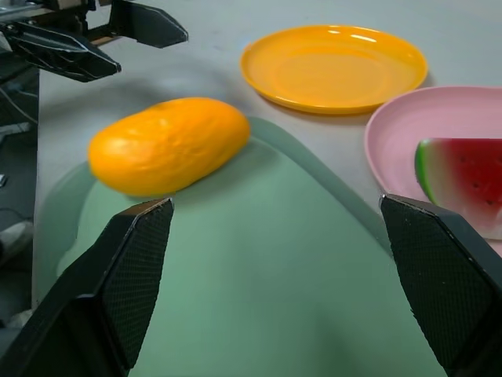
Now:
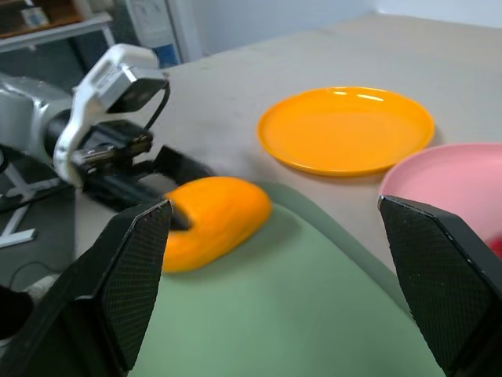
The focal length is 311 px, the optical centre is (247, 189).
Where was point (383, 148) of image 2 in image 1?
[372, 88]
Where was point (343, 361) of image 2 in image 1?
[315, 289]
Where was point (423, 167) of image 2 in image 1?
[412, 107]
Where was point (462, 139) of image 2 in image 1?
[454, 83]
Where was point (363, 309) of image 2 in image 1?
[339, 241]
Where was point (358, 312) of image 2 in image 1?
[334, 244]
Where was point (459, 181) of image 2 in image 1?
[448, 122]
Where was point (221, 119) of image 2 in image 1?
[202, 53]
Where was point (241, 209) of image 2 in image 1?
[217, 132]
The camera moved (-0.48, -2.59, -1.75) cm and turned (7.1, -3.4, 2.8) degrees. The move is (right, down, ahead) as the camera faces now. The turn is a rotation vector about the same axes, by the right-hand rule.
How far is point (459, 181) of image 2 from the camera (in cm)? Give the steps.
Same point in image 1: (448, 122)
Lens distortion: small
Corrected for the turn = (448, 122) rotated by (-7.1, 3.4, -2.8) degrees = (468, 149)
Shift in y = 149 - 181 = -32 px
Pixels from centre = 149 - 189 = -40 px
Depth = (focal length * move down - pixels from centre * move ahead) / shift = (311 * (-2.59) - (-40) * (-1.75)) / (-32) = (-805.49 - 70) / (-32) = -875.49 / (-32) = 27.4 cm
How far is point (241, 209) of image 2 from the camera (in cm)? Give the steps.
Same point in image 1: (217, 132)
Lens distortion: small
Corrected for the turn = (217, 132) rotated by (-7.1, 3.4, -2.8) degrees = (234, 172)
Shift in y = 172 - 209 = -37 px
Pixels from centre = 172 - 189 = -17 px
Depth = (focal length * move down - pixels from centre * move ahead) / shift = (311 * (-2.59) - (-17) * (-1.75)) / (-37) = (-805.49 - 29.75) / (-37) = -835.24 / (-37) = 22.6 cm
